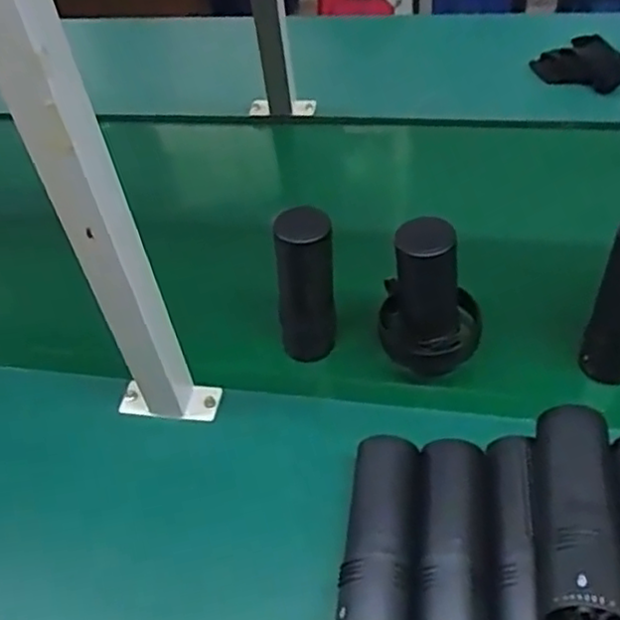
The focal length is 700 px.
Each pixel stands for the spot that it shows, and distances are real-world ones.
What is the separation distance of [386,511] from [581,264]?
1.434 feet

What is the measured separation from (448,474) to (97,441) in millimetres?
349

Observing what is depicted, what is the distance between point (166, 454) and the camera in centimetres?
69.6

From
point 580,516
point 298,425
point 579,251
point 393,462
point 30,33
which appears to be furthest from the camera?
point 579,251

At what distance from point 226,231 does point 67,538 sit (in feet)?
1.260

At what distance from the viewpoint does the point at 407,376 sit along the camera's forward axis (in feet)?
2.387

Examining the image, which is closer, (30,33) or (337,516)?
(30,33)

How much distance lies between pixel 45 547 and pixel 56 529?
19 millimetres

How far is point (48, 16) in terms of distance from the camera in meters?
0.395

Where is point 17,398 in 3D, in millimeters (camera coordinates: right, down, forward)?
(-308, 93, 736)

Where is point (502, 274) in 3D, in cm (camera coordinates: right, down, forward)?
(24.3, -4.5, 88.3)

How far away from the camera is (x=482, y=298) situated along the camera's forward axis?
0.893 meters

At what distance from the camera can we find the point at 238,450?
682mm

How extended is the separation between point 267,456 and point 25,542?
0.239 meters

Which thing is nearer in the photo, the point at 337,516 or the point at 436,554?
the point at 436,554

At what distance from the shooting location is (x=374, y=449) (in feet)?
1.964

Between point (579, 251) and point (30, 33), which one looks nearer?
point (30, 33)

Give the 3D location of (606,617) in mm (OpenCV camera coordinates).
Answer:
(195, 202, 468)

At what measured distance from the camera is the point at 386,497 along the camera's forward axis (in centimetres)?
57.0

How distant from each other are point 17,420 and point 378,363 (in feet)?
1.242

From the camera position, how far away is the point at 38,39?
405 mm

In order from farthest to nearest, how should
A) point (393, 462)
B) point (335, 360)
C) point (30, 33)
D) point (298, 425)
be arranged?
point (335, 360)
point (298, 425)
point (393, 462)
point (30, 33)

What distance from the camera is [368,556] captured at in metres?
0.533
